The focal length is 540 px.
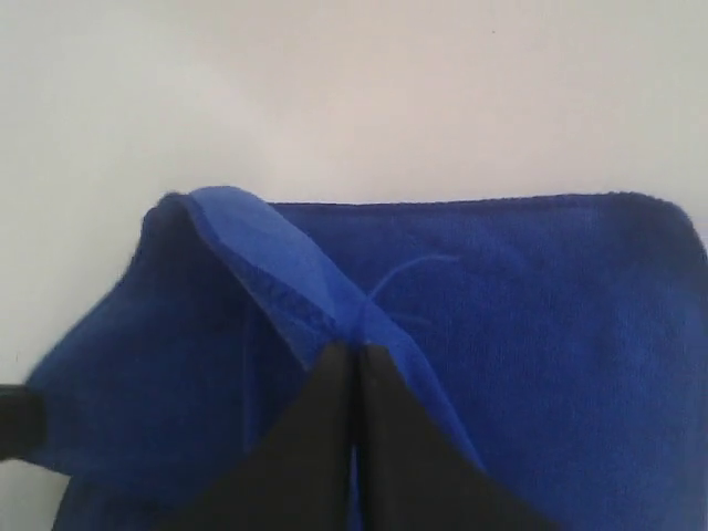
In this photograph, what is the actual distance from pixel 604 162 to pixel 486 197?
0.049 meters

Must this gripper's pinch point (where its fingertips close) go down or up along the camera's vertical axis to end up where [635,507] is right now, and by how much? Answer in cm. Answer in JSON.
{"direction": "down", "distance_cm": 5.7}

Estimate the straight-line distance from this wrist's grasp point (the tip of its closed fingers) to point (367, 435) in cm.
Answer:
3.4

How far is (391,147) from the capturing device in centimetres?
27.8

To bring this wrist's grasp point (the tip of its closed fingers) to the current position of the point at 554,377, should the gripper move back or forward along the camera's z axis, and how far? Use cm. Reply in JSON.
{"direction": "forward", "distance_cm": 8.8}

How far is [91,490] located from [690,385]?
28.3cm

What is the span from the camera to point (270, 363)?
10.35 inches

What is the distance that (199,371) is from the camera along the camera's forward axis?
28.0 cm

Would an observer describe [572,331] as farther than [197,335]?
No

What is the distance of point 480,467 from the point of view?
20.7cm

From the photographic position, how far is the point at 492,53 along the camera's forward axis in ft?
0.880

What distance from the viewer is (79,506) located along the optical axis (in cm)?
28.9

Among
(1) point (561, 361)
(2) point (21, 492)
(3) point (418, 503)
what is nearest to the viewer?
(3) point (418, 503)

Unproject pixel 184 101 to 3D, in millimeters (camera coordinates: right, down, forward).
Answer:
(-114, -95, 369)

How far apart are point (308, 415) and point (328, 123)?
237 millimetres

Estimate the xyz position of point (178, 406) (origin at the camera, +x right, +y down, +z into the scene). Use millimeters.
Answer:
(-88, 83, 278)

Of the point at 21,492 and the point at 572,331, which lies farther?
the point at 21,492

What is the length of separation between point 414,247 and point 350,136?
78 millimetres

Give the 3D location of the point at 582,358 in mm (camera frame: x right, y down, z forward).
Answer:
(86, 44, 206)

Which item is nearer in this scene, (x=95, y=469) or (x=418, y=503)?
(x=418, y=503)

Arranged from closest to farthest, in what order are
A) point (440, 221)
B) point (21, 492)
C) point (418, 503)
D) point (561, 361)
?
point (418, 503), point (561, 361), point (440, 221), point (21, 492)

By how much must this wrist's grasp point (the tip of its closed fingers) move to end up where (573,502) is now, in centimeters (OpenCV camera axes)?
(7.8, 5.9, 7.3)

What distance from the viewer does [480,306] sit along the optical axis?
0.229 metres

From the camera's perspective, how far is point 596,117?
234mm

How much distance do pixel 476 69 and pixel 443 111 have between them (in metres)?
0.026

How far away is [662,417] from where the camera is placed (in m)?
0.190

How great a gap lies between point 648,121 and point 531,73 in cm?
5.7
